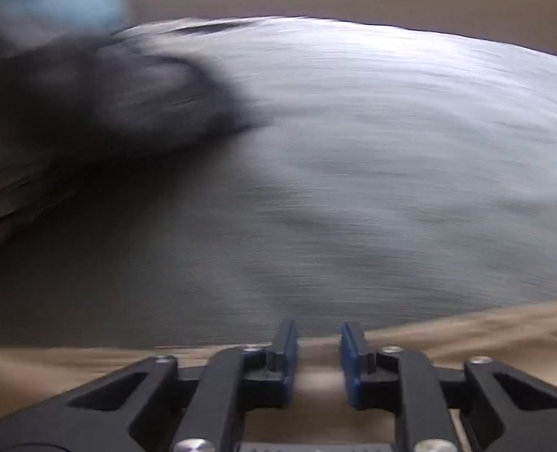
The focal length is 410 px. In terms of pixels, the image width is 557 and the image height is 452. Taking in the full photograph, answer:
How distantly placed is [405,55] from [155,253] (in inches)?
20.14

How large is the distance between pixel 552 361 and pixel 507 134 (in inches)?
10.76

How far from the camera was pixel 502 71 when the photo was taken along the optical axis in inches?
21.54

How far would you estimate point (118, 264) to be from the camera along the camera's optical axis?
209 mm

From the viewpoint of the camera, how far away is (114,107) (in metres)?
0.196

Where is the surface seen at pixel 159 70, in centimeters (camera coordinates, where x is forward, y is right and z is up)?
(25.7, -8.3, 10.6)

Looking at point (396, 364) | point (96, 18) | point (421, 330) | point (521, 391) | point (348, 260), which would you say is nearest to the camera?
point (521, 391)

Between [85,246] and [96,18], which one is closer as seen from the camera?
[85,246]

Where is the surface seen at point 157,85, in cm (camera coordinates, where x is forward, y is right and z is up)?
(24.0, -7.8, 8.9)

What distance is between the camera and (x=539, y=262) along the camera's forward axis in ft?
0.665

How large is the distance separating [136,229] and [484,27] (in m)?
1.649

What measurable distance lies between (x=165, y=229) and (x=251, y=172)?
3.08 inches

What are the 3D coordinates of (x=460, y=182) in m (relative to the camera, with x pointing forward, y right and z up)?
(0.271, 0.130, 0.032)

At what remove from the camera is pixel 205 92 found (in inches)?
11.69

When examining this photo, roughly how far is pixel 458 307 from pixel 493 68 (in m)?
0.538

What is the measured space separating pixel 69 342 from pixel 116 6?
0.831 meters

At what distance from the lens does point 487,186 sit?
26.7 centimetres

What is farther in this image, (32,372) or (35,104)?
(35,104)

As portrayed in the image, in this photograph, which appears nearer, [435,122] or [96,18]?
[435,122]

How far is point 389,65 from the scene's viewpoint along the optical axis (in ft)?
1.659

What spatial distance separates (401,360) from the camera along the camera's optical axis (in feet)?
0.303

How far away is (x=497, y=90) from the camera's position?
0.459m

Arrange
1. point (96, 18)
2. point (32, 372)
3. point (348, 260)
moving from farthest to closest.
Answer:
point (96, 18) > point (348, 260) > point (32, 372)
